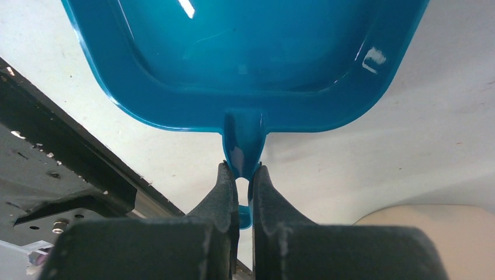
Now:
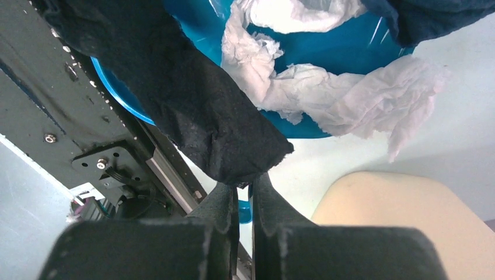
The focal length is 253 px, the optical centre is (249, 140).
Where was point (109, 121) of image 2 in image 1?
[60, 177]
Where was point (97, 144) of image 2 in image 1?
[49, 201]
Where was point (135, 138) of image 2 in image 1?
[106, 192]
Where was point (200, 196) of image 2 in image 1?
hidden
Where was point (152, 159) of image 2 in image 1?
[133, 211]
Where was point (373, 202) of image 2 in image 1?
hidden
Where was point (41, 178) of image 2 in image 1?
out of view
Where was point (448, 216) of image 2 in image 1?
out of view
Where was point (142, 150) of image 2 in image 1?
[117, 204]
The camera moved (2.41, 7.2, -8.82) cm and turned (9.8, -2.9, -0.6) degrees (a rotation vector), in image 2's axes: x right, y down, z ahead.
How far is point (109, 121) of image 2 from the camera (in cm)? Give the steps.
In image 1: (60, 177)
Lens distortion: small
With the camera's turn undone = (60, 177) rotated by (-9.8, 2.9, 0.6) degrees = (72, 219)
Parallax in y = 219 − 121 = 98 px
Pixels from centre = 219 − 140 = 79 px
Depth = (focal length × move down − pixels from centre × move ahead) / parallax = (253 × 7.2 − 79 × (-8.82)) / 98 = (1821.6 − (-696.78)) / 98 = 2518.38 / 98 = 25.7 cm
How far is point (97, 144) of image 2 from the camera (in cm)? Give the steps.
In image 1: (49, 201)
Lens distortion: small
With the camera's turn undone = (49, 201) rotated by (-9.8, 2.9, 0.6) degrees = (58, 244)
Parallax in y = 244 − 144 = 100 px
Pixels from centre = 244 − 140 = 104 px
Depth = (focal length × move down − pixels from centre × move ahead) / parallax = (253 × 7.2 − 104 × (-8.82)) / 100 = (1821.6 − (-917.28)) / 100 = 2738.88 / 100 = 27.4 cm
